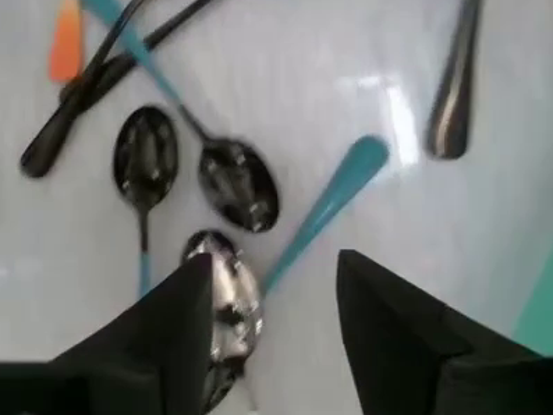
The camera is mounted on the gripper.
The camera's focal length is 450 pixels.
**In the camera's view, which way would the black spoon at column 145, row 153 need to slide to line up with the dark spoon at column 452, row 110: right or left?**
right

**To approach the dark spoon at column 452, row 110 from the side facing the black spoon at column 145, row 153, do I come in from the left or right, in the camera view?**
left

